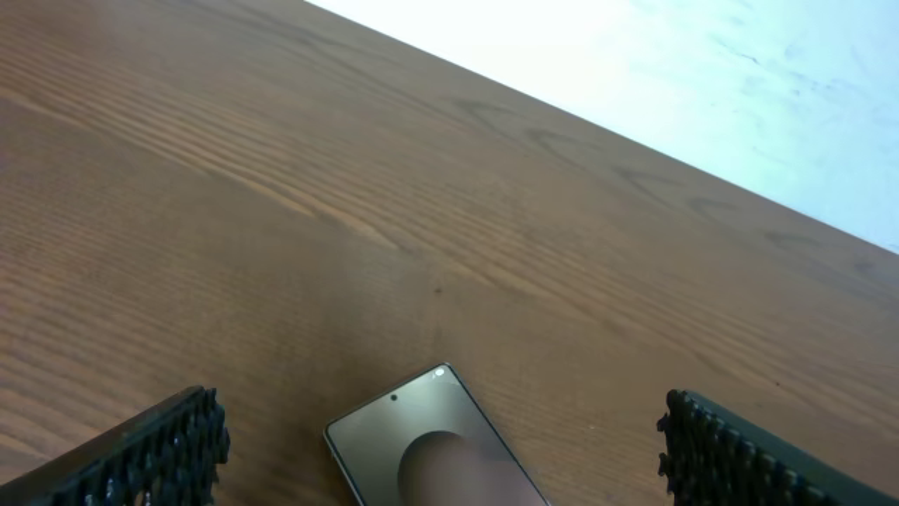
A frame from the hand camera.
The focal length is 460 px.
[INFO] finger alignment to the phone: left: 1 inch, then down: 5 inches
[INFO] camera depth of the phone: 9 inches
